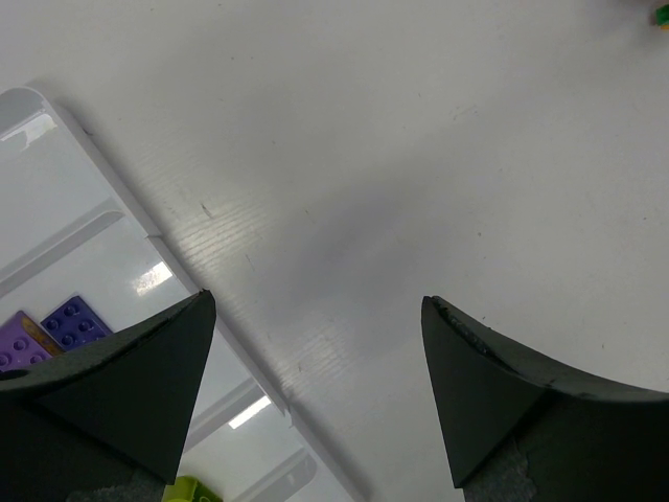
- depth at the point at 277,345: 35.6 cm
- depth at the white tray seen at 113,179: 31.1 cm
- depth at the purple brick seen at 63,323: 31.6 cm
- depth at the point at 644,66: 40.5 cm
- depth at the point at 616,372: 41.5 cm
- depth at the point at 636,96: 40.5 cm
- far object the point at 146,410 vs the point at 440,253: the point at 440,253
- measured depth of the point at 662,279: 41.9 cm
